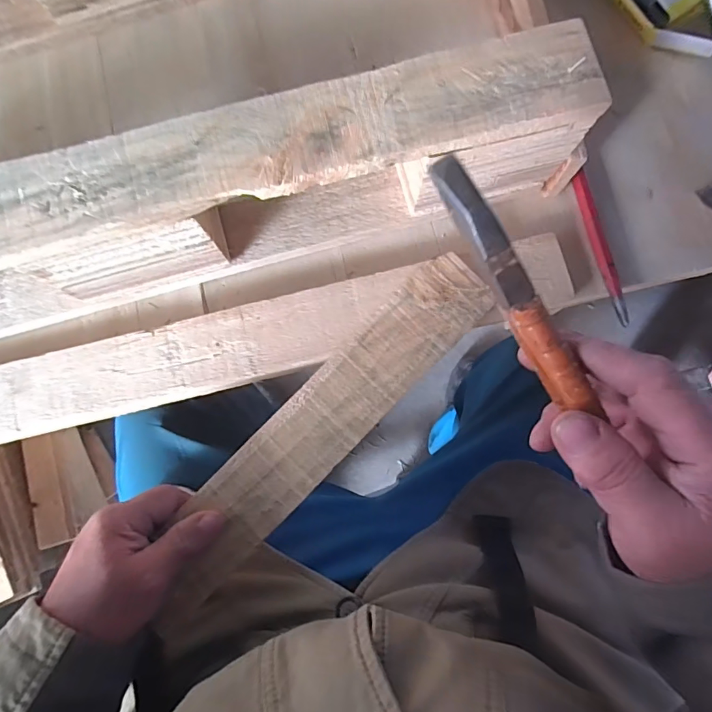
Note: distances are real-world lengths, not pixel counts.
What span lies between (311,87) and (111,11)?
28.0cm

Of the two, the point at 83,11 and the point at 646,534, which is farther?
the point at 83,11

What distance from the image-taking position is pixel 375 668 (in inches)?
8.31

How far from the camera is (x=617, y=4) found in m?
0.419

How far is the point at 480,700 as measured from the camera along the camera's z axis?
0.196m

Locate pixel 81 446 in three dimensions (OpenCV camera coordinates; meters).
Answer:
(-0.571, 0.188, 0.964)

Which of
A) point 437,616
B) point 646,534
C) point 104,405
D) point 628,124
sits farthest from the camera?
point 628,124

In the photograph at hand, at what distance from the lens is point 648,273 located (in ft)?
1.289

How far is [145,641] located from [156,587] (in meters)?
0.089

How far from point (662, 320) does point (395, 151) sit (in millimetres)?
967

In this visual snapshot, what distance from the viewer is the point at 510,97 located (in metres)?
0.291

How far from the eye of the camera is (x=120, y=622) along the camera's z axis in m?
0.288

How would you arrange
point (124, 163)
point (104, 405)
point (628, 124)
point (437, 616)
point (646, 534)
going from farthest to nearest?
point (628, 124)
point (104, 405)
point (437, 616)
point (124, 163)
point (646, 534)

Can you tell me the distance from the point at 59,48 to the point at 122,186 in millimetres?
275

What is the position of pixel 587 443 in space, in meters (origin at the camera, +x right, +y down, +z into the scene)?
(0.104, 0.039, 0.208)

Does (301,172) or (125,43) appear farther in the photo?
(125,43)

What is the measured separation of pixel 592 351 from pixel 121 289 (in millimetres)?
329

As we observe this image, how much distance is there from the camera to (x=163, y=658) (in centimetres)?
35.8

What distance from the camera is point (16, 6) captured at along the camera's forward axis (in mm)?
426

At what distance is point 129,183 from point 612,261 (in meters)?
0.368

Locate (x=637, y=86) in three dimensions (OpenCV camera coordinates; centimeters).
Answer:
(25.5, -24.4, 41.9)

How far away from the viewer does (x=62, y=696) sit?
266mm
